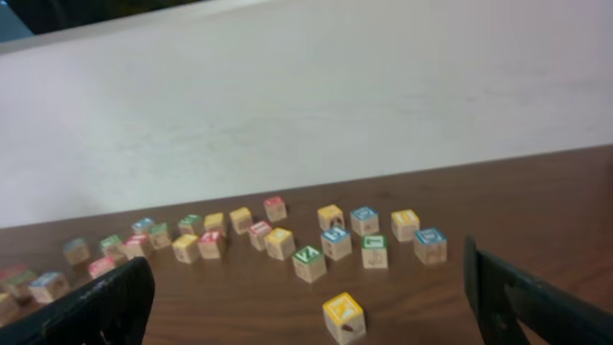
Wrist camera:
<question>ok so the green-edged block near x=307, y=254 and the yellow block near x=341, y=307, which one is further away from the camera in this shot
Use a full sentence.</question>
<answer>Of the green-edged block near x=307, y=254 and the yellow block near x=341, y=307, the one with the larger depth is the green-edged block.</answer>
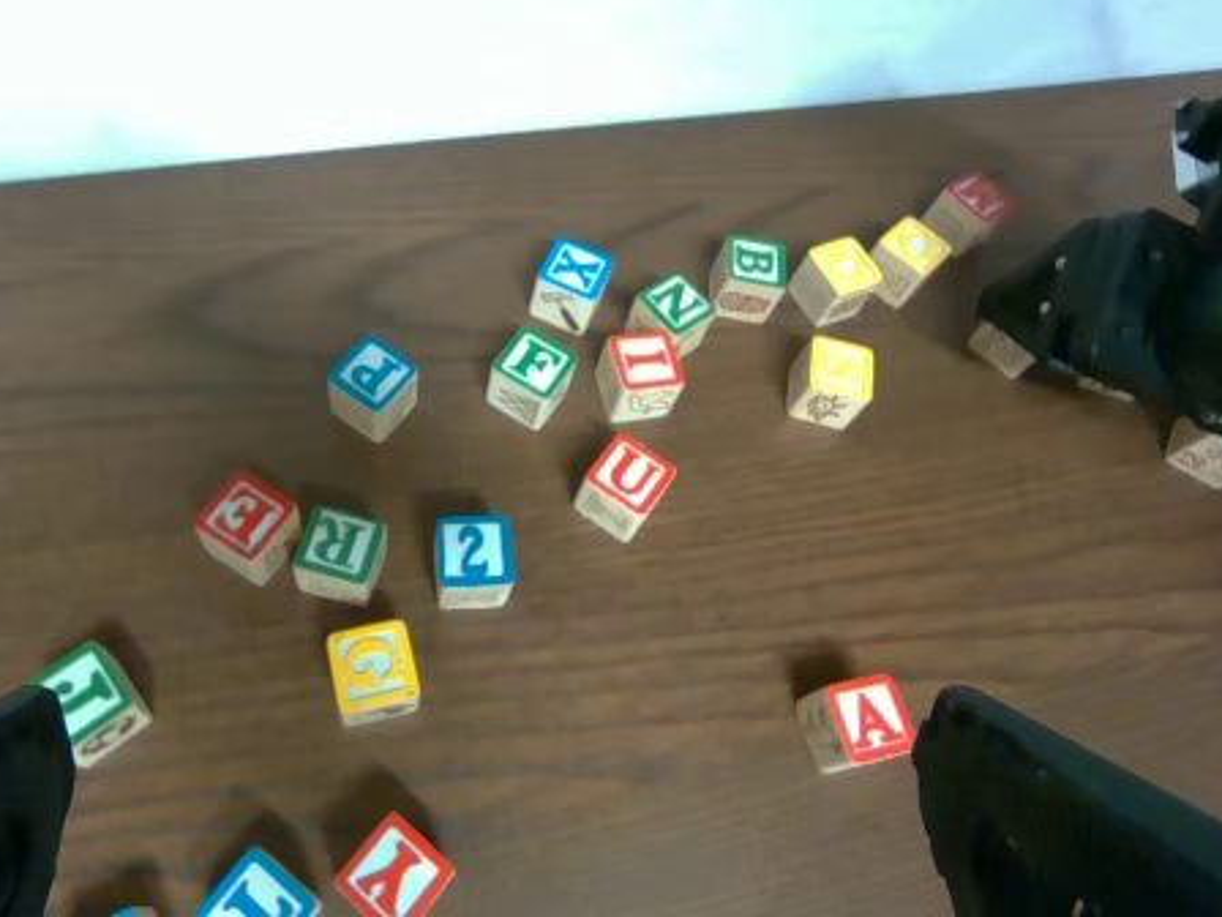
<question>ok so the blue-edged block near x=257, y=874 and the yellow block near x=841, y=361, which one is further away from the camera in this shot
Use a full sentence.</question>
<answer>Of the blue-edged block near x=257, y=874 and the yellow block near x=841, y=361, the one with the larger depth is the yellow block.</answer>
